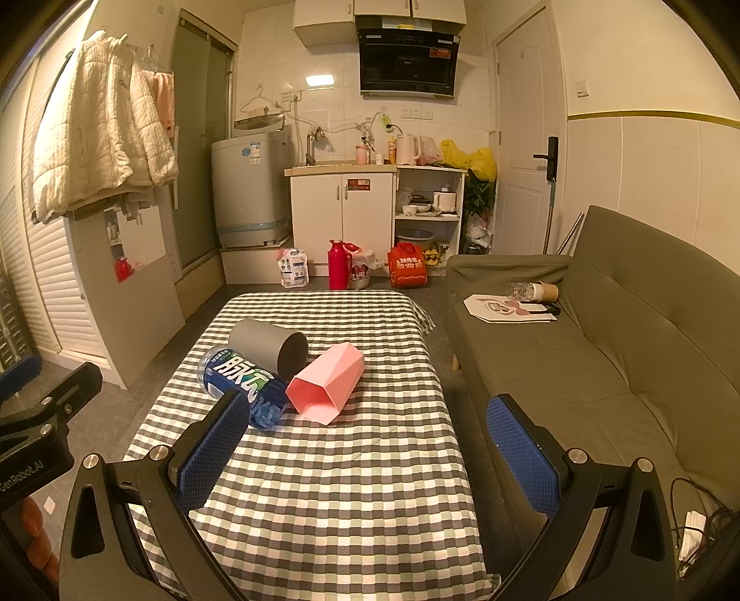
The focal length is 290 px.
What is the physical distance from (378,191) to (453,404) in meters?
1.420

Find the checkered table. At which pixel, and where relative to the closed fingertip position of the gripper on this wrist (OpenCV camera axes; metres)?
(333,486), offset (-0.037, 0.133, 0.107)

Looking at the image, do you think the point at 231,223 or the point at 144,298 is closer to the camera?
the point at 144,298

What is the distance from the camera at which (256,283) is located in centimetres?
196.8

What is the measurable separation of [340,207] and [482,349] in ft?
4.676

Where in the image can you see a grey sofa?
[625, 361]

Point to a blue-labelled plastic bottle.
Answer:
(243, 384)

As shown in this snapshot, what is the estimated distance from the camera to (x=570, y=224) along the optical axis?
1.067 metres

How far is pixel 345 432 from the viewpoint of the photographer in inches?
11.72

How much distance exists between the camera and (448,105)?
5.780 ft

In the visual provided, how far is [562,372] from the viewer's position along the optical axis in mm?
653

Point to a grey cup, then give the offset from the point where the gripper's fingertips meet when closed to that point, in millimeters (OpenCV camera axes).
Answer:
(269, 346), offset (-128, 8, 212)

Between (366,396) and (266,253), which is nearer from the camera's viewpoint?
(366,396)

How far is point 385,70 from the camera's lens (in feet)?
5.100

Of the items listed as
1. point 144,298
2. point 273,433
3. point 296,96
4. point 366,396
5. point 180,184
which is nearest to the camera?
point 273,433

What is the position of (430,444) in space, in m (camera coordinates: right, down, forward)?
(0.064, 0.145, 0.279)

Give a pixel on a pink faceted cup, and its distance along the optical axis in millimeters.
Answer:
[329, 382], 302 millimeters

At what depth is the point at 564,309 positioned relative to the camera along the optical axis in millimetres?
954

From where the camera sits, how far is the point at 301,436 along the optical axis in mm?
292

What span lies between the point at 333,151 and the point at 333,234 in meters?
0.726

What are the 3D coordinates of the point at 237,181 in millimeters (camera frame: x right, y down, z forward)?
(-889, -858, 1618)

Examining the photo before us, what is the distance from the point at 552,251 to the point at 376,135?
5.053ft
